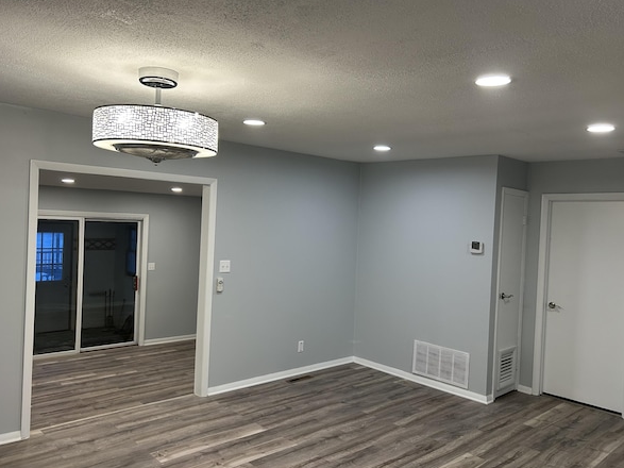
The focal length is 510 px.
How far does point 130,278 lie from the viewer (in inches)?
288

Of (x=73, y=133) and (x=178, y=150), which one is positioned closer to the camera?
(x=178, y=150)

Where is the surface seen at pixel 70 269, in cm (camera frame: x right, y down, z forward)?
(-325, 48, 676)

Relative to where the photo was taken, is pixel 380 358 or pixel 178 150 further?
pixel 380 358

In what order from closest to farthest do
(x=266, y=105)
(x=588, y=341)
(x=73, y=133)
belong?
(x=266, y=105)
(x=73, y=133)
(x=588, y=341)

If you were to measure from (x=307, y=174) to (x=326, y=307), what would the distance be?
1.57 metres

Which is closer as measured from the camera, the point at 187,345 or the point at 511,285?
the point at 511,285

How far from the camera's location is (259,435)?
4.02 m

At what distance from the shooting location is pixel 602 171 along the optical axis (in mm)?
4920

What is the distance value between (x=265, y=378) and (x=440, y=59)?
3999 mm

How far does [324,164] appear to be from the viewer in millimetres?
5739

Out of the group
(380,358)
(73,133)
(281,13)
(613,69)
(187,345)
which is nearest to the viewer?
(281,13)

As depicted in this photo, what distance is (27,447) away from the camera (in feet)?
11.8

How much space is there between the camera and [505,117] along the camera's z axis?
3308 millimetres

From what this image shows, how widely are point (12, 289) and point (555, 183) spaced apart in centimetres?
502

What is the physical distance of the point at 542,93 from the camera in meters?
2.67

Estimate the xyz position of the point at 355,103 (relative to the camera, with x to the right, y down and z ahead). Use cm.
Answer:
(27, -80, 309)

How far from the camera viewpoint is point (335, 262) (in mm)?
5977

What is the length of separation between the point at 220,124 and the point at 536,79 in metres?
2.41

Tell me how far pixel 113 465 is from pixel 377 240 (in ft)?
12.0

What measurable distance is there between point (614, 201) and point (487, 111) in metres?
2.55

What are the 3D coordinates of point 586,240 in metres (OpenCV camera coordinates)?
(2.73, 0.07, 5.09)

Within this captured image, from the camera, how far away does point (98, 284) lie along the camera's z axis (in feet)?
23.5
